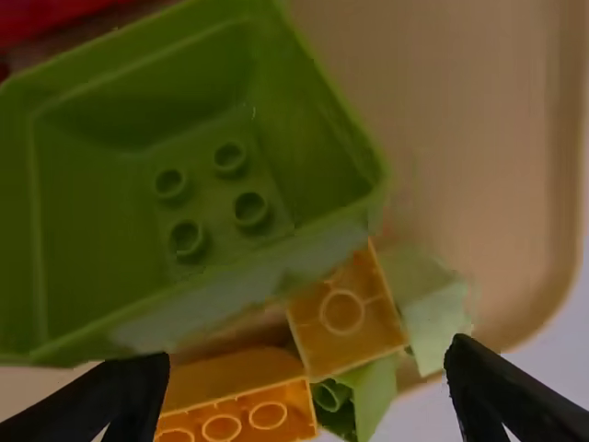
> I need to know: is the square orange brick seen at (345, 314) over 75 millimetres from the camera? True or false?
True
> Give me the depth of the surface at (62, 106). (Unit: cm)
8.5 centimetres
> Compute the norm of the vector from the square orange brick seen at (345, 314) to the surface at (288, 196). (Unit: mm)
43 millimetres
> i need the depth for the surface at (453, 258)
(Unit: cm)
14.3 centimetres
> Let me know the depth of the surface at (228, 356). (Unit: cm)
13.1 centimetres
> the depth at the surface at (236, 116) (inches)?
3.9 inches
